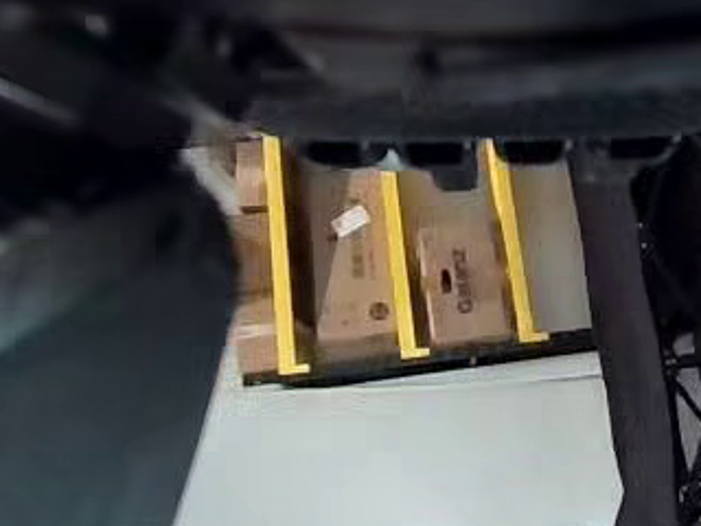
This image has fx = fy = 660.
Prompt: Is the surface at (518, 136) farther from the camera than the surface at (211, 3), or is it the other way around?
(A) the surface at (211, 3) (B) the surface at (518, 136)
Response: (B) the surface at (518, 136)

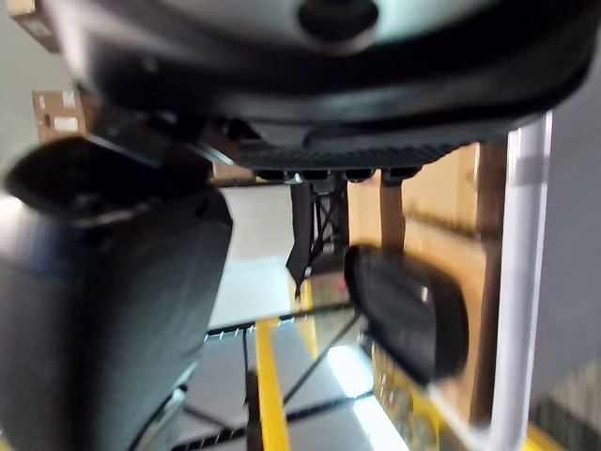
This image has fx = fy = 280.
Prompt: Is the surface at (322, 159) farther from the camera than the surface at (157, 54), or is it the other way around?
(A) the surface at (322, 159) (B) the surface at (157, 54)
Response: (A) the surface at (322, 159)

